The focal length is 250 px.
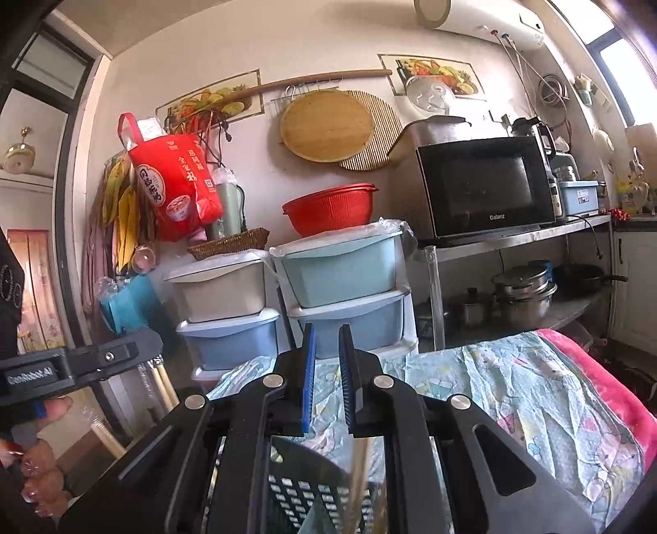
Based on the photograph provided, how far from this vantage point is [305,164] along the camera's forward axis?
94.1 centimetres

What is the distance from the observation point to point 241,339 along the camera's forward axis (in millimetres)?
662

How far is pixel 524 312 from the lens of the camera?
2.120 feet

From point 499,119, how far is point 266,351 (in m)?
1.538

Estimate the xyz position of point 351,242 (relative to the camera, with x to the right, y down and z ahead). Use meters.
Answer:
(0.060, -0.065, 0.597)

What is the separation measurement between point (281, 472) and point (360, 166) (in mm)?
975

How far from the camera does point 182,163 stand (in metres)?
0.721

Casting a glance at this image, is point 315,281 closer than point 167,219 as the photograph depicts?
Yes

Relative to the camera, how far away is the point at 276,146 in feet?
3.063

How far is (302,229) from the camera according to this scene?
0.723 m

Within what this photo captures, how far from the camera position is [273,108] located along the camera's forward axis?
0.918 m

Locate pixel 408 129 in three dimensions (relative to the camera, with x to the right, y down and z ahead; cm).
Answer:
(24.7, -42.4, 64.7)

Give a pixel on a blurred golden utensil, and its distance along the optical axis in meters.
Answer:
(359, 476), 0.123 meters

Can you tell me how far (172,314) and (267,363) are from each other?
0.666 metres

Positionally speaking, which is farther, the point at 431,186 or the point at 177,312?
the point at 177,312

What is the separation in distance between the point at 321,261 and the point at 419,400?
1.809 ft

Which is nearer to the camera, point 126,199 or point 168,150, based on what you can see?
point 168,150

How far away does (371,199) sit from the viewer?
2.308 feet
